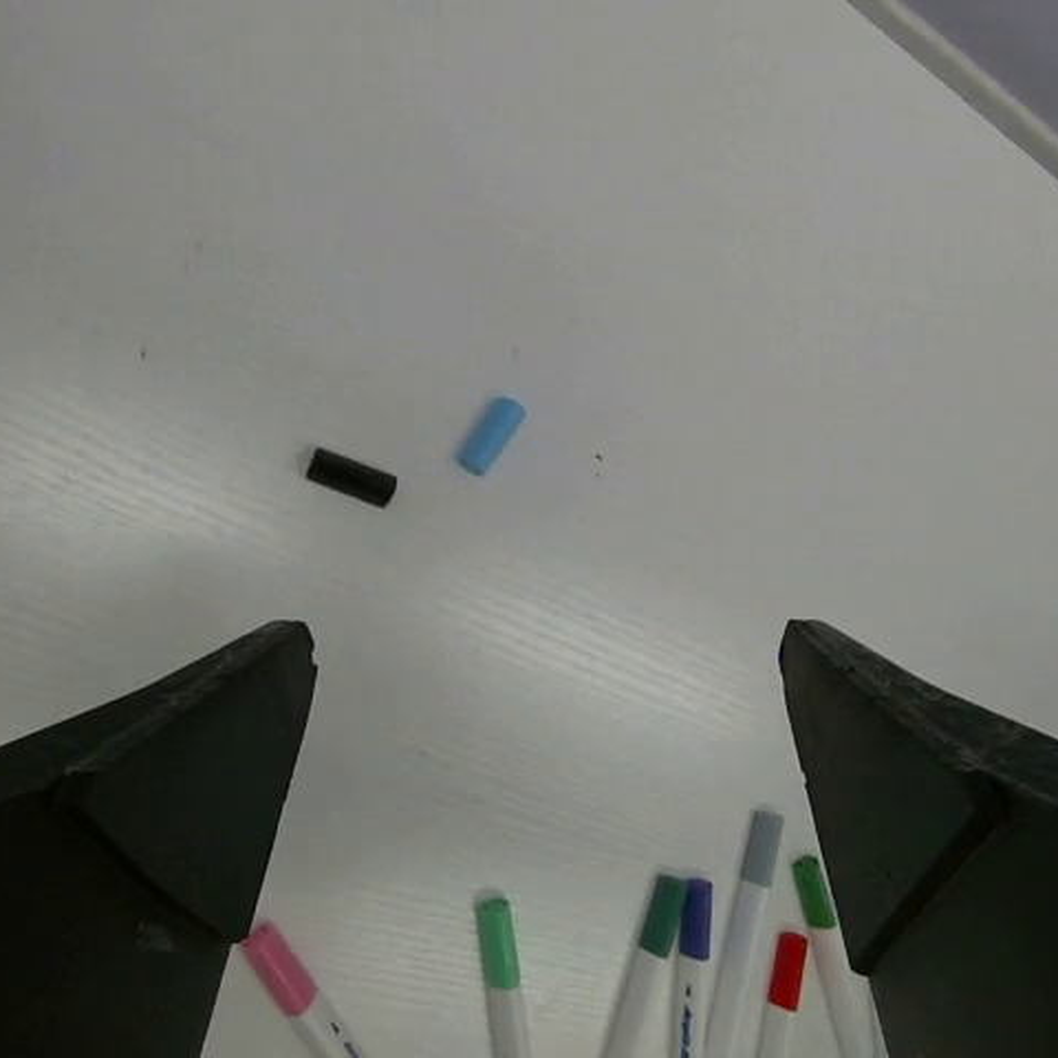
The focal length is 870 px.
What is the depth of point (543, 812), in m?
0.337
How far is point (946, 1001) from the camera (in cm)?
8.5
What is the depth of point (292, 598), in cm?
30.1
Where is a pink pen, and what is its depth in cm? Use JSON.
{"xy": [267, 948], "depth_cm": 28.9}
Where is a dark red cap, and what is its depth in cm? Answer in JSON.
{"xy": [785, 986], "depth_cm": 37.6}
